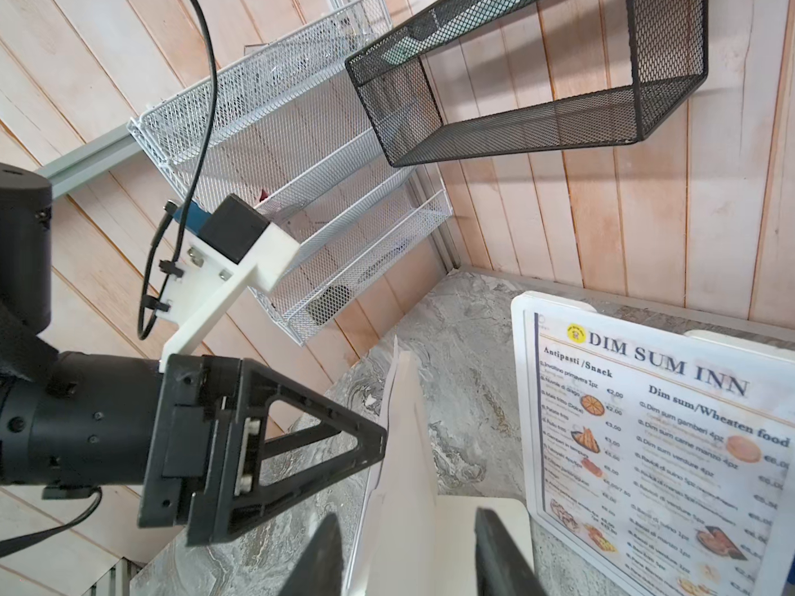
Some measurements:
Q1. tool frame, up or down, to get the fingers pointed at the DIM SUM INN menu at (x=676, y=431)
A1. Down.

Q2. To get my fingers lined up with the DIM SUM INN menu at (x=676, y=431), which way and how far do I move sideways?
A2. 14.9 cm to the right.

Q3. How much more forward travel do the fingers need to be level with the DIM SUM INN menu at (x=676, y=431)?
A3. Roughly 10.3 cm.

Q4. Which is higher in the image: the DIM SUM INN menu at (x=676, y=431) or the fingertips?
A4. The DIM SUM INN menu at (x=676, y=431).

